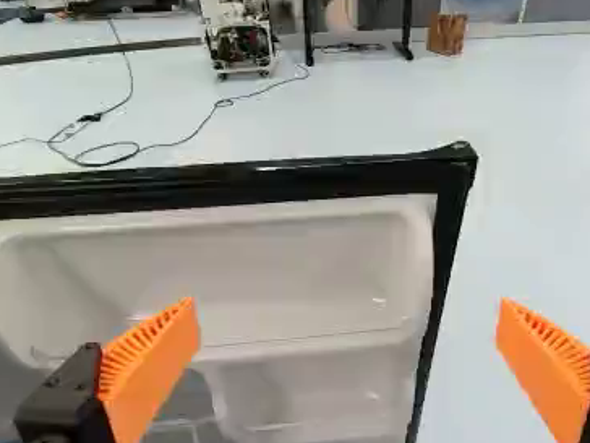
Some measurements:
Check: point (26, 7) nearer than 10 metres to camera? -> Yes.
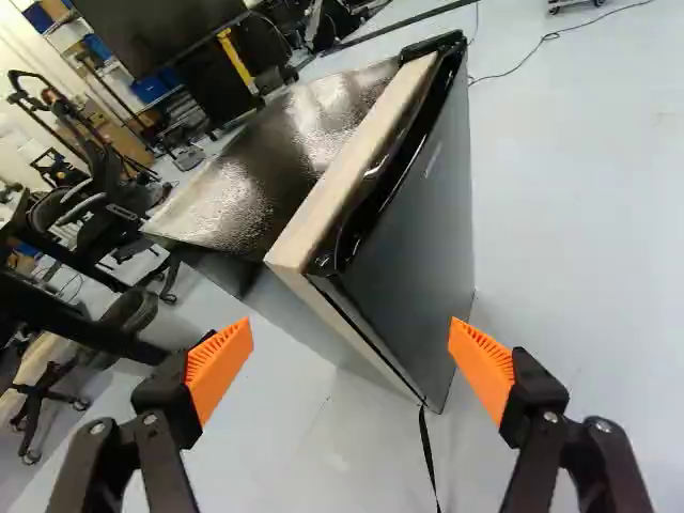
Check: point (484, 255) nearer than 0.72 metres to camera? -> No.
